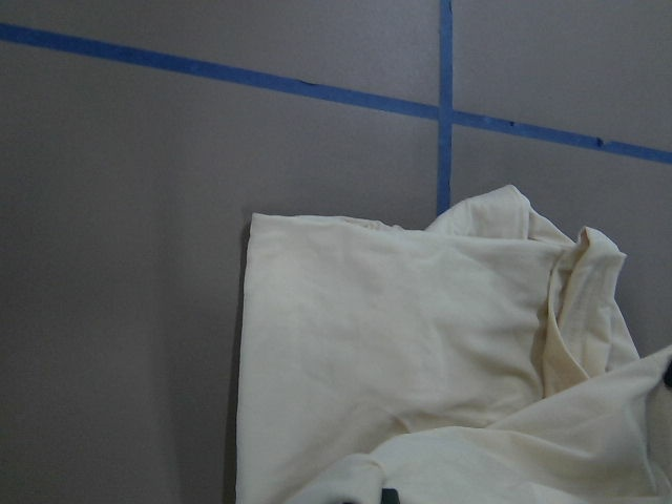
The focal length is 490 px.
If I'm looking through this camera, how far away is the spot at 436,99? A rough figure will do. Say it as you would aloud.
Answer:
thirteen inches
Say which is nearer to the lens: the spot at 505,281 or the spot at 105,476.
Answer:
the spot at 105,476
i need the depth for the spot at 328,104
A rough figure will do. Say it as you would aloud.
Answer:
twelve inches
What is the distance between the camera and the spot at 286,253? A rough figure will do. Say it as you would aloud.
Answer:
eleven inches
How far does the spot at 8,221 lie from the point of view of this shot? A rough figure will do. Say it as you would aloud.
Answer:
ten inches
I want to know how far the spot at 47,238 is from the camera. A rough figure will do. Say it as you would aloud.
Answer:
ten inches
